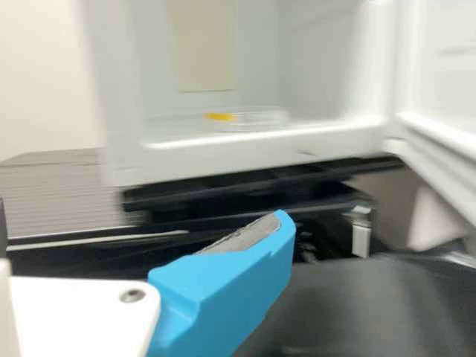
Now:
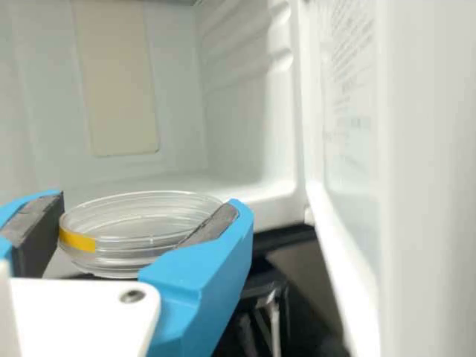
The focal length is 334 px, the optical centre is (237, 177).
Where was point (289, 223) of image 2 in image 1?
[368, 153]
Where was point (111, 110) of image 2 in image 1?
[192, 47]
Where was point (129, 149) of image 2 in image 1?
[204, 85]
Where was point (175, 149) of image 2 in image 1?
[246, 89]
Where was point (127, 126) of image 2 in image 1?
[204, 64]
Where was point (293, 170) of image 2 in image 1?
[380, 103]
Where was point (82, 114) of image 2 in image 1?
[166, 49]
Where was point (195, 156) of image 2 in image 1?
[264, 96]
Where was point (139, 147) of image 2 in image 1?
[214, 85]
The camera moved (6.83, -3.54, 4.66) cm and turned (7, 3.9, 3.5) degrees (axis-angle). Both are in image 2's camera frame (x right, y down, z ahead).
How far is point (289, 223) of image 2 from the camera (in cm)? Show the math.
In image 1: (368, 153)
Lens distortion: small
Without the rotation = (368, 153) rotated by (-7, -3.9, -3.5) degrees = (342, 187)
Disparity in x = 342 - 289 = 53 px
Pixels from centre = 342 - 237 = 105 px
Depth = (focal length * move right - pixels from centre * move ahead) / disparity = (334 * 6.83 - 105 * 4.66) / 53 = (2281.22 - 489.3) / 53 = 1791.92 / 53 = 33.8 cm
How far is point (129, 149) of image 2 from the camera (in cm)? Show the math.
In image 1: (204, 85)
Lens distortion: small
Without the rotation = (204, 85) rotated by (-7, -3.9, -3.5) degrees = (178, 130)
Disparity in x = 178 - 129 = 49 px
Pixels from centre = 178 - 237 = -59 px
Depth = (focal length * move right - pixels from centre * move ahead) / disparity = (334 * 6.83 - (-59) * 4.66) / 49 = (2281.22 - (-274.94)) / 49 = 2556.16 / 49 = 52.2 cm
